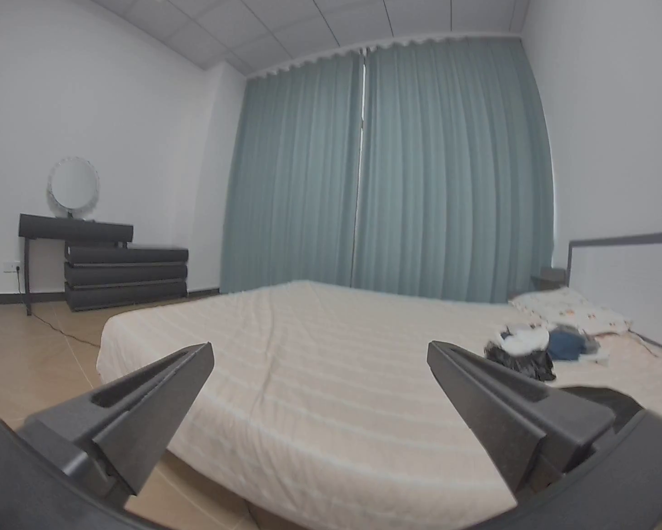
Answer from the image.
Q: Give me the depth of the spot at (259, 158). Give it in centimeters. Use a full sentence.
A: The depth of the spot at (259, 158) is 241.7 centimeters.
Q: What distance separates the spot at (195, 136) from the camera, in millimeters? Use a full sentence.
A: The range from the camera to the spot at (195, 136) is 2214 millimeters.
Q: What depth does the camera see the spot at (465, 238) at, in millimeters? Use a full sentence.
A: The spot at (465, 238) is at a depth of 1741 millimeters.
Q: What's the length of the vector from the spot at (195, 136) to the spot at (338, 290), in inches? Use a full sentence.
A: distance from the spot at (195, 136) to the spot at (338, 290) is roughly 93.3 inches
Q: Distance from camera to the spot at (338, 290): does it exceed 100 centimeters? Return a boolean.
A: True
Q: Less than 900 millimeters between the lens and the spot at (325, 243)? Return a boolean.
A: False
